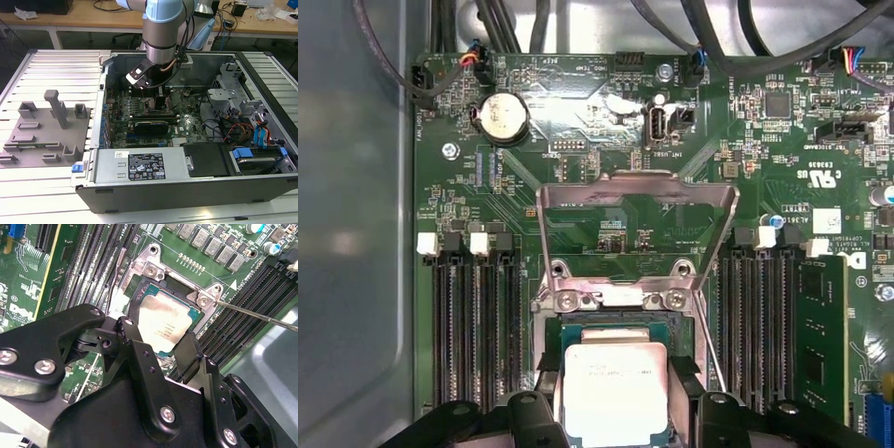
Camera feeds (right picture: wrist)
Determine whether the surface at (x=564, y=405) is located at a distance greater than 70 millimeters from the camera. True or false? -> true
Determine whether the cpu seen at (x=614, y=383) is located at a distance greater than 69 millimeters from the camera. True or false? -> true
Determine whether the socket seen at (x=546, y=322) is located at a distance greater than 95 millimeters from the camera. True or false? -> true
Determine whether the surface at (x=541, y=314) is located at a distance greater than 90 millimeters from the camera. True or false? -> true
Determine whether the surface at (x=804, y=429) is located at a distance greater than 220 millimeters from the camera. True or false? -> false
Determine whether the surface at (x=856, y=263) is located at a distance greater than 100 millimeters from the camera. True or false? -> true
